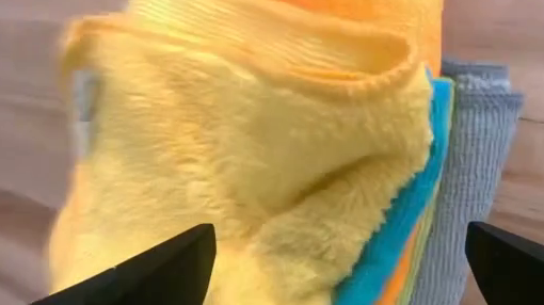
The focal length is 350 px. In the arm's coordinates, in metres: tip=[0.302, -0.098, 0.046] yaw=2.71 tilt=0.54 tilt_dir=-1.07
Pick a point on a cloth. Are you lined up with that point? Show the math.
Cloth: pixel (361, 288)
Spot straight below the gripper: (367, 224)
Gap right in the picture ~ -0.004 m
Gap up in the picture ~ -0.027 m
Picture right, in the arm's axes = (cos(yaw), sin(yaw)) = (cos(2.71), sin(2.71)) = (-0.908, 0.418)
Picture up, in the arm's axes = (-sin(yaw), cos(yaw)) = (-0.418, -0.908)
Move = gap right * picture right + gap up * picture up = -0.004 * (-0.908, 0.418) + (-0.027) * (-0.418, -0.908) = (0.015, 0.023) m
New position = tip + move = (0.302, -0.098) + (0.015, 0.023) = (0.317, -0.075) m
Distance to move = sqrt(0.015**2 + 0.023**2) = 0.027 m
Lined up (within 0.02 m)? 0.027 >= 0.02, so no
